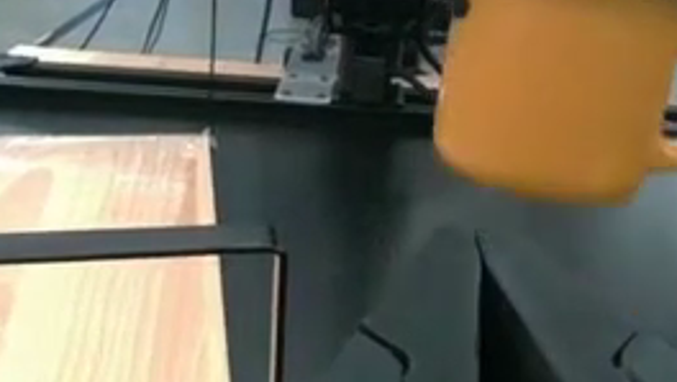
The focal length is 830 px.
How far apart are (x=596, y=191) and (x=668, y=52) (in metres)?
0.062

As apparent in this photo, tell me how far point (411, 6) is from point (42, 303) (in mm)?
422

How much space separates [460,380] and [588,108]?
0.270m

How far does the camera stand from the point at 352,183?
24.13 inches

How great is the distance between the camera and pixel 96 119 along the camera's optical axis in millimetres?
695

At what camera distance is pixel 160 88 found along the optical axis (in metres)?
0.741

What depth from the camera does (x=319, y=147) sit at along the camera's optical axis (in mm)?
670

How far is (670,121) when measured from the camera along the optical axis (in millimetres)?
734

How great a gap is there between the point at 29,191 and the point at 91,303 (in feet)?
0.446

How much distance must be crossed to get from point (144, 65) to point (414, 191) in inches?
13.11

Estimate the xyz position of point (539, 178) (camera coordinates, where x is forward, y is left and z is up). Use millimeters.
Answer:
(332, -82, 5)

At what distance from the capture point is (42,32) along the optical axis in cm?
322.9

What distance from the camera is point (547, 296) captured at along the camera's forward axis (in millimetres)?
82

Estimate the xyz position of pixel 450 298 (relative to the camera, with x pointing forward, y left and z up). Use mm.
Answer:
(82, -11, -10)

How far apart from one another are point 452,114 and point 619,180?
7.4 cm

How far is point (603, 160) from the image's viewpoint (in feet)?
1.070

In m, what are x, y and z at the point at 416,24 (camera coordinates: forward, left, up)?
(0.720, -0.070, 0.147)

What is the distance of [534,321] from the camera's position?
0.076 meters
